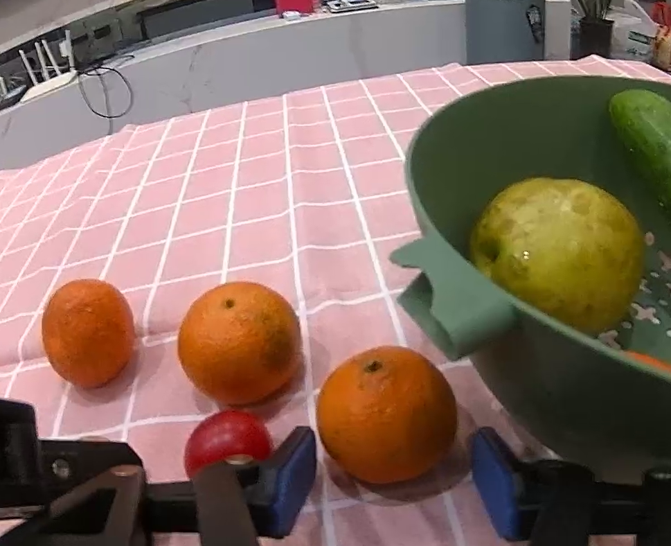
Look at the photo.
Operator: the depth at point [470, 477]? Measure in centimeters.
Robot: 15 centimeters
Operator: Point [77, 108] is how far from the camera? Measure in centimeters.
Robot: 149 centimeters
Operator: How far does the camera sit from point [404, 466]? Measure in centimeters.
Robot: 14 centimeters
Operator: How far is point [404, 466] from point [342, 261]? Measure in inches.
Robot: 5 inches
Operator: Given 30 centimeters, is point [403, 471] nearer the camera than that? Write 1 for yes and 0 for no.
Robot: 1
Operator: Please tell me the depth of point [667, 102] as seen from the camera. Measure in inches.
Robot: 7 inches
